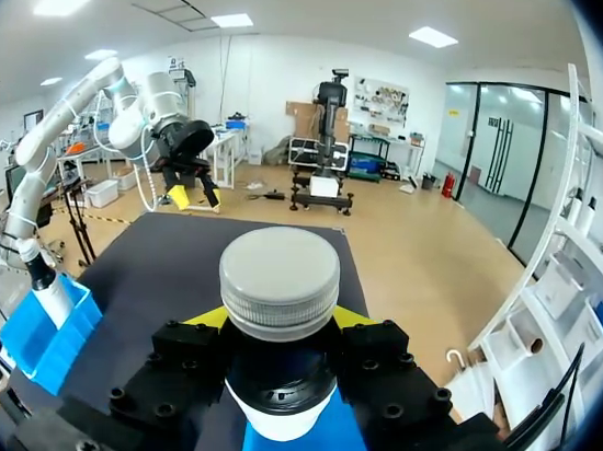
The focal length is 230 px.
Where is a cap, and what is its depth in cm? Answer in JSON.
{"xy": [258, 298], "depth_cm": 6.7}
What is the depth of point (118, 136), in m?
0.40
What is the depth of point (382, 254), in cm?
195.1
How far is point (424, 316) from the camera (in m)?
1.33
